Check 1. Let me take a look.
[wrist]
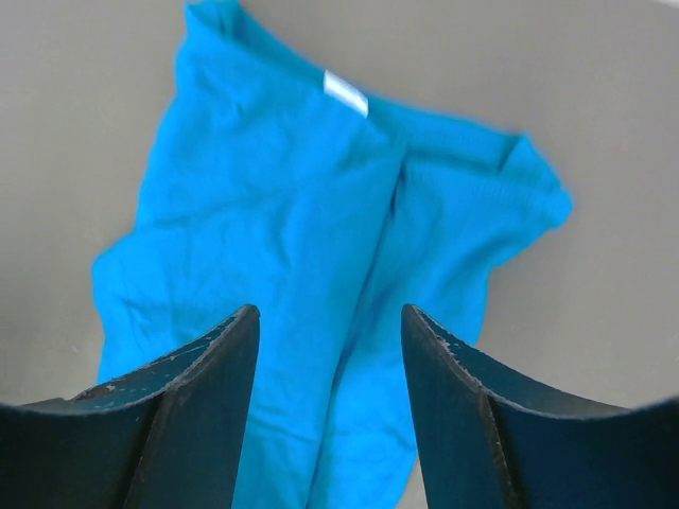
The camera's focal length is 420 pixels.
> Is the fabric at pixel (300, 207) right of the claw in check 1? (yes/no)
No.
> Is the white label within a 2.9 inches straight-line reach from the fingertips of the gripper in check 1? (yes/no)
No.
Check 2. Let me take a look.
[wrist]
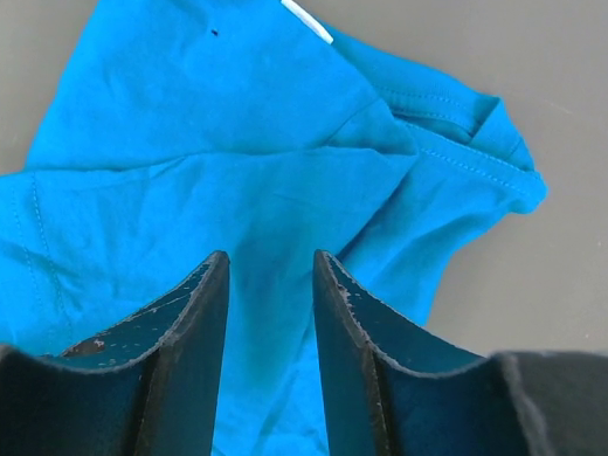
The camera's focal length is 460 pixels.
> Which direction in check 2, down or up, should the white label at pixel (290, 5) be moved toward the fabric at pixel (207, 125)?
down
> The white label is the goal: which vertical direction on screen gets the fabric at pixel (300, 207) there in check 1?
up
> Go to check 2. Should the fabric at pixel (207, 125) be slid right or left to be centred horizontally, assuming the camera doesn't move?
right
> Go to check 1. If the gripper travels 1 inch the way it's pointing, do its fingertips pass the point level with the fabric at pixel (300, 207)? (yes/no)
No.
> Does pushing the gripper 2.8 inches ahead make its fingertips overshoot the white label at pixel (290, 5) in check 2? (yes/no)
No.
